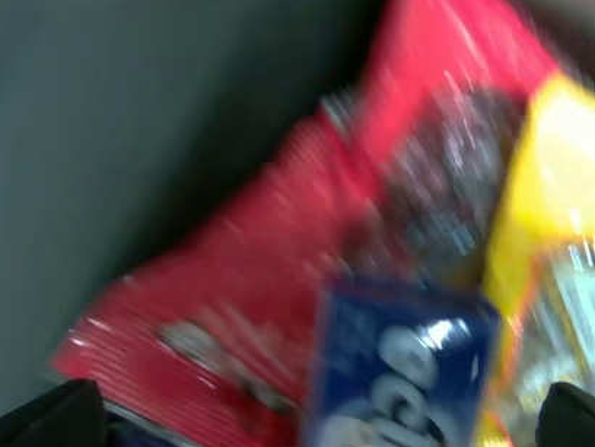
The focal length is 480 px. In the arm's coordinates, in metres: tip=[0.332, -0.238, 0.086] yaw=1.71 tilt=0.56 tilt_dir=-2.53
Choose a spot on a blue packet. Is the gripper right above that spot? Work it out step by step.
Blue packet: pixel (394, 384)
Going straight down, the gripper lands at: (329, 388)
Offset right in the picture ≈ 0.015 m
Offset up in the picture ≈ 0.002 m
Picture right, in the arm's axes = (cos(yaw), sin(yaw)) = (cos(1.71), sin(1.71)) = (-0.139, 0.990)
Picture up, in the arm's axes = (-sin(yaw), cos(yaw)) = (-0.990, -0.139)
Move = offset right * picture right + offset up * picture up = 0.015 * (-0.139, 0.990) + 0.002 * (-0.990, -0.139) = (-0.004, 0.015) m
Goal = tip + move = (0.332, -0.238) + (-0.004, 0.015) = (0.328, -0.223) m
Length of the move = sqrt((-0.004)^2 + 0.015^2) = 0.016 m
Lined up (within 0.02 m)? 0.016 < 0.02, so yes
